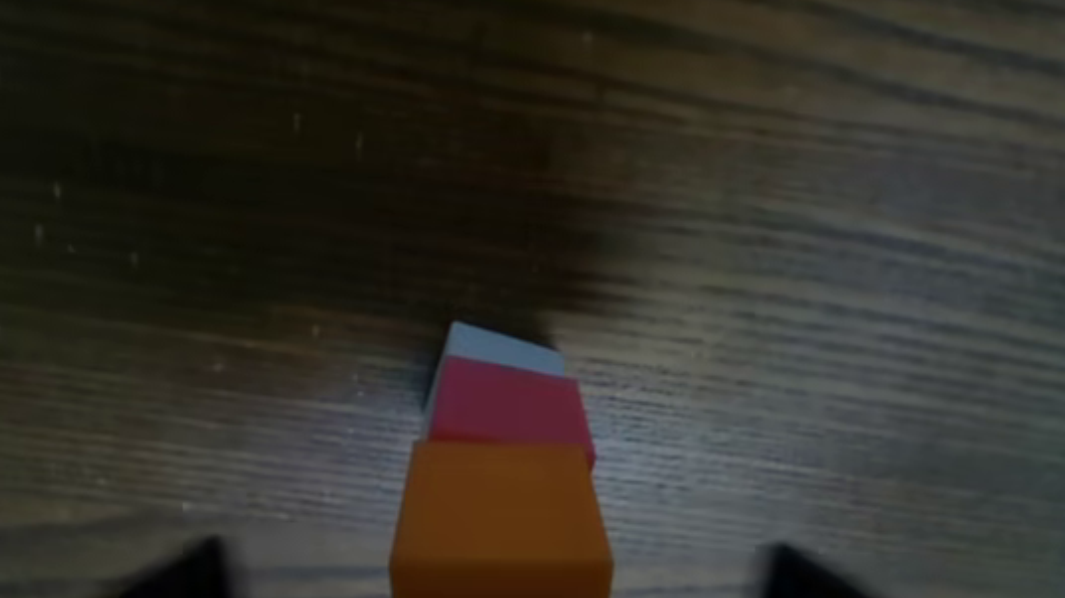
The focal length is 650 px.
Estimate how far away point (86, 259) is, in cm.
14.0
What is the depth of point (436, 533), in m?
0.08
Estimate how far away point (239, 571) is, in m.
0.17
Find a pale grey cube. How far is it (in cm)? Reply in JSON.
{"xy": [501, 350], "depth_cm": 14.1}
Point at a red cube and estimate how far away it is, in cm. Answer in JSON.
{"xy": [511, 406], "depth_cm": 11.2}
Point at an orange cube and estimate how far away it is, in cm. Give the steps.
Pixel: (501, 559)
Opposite edges: (390, 570), (610, 570)
Apparent size = 610 - 390 = 220 px
True size ≈ 2.6 cm
Depth = focal length * true size / apparent size = 650 * 2.6 / 220 = 7.7 cm
